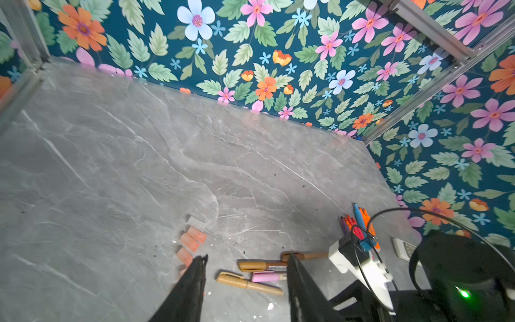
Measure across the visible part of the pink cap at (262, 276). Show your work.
Physical size ≈ 5.8 cm
Edges: (251, 277), (279, 275)
Apparent size = √((279 - 251)² + (277 - 275)²) = 28 px
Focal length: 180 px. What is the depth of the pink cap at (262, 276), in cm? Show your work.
Distance = focal length × physical size / apparent size = 180 × 5.8 / 28 = 37.3 cm
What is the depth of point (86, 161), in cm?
34.5
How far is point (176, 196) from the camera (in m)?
0.377
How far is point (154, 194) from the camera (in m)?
0.362
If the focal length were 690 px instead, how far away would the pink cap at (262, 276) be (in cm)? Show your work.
Distance = focal length × physical size / apparent size = 690 × 5.8 / 28 = 142.9 cm
